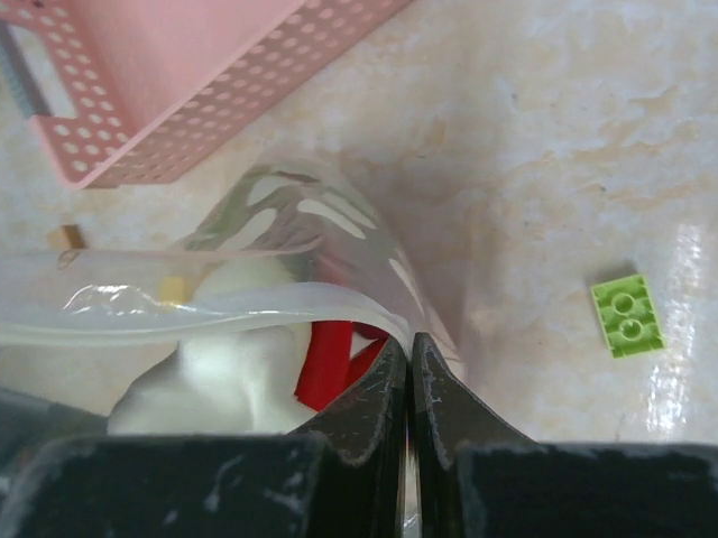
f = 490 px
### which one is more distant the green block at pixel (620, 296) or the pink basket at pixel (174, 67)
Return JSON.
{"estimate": "pink basket"}

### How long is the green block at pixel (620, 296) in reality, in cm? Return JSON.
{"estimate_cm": 4.6}

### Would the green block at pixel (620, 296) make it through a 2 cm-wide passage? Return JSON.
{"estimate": false}

